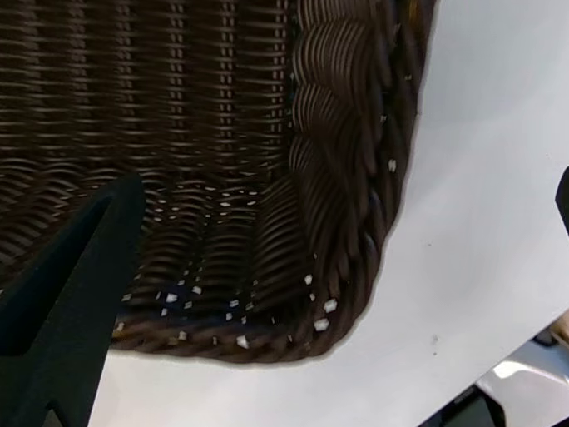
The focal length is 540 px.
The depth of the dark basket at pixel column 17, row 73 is 0.240 m.
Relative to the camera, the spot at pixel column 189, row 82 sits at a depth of 0.240 m.
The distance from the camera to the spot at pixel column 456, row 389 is 0.313 m.
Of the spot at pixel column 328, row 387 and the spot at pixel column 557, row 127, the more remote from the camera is the spot at pixel column 328, row 387.
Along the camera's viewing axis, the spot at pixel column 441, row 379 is 0.312 m out.
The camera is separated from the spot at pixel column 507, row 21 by 0.254 m.
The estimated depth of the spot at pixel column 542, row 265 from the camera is 0.287 m.
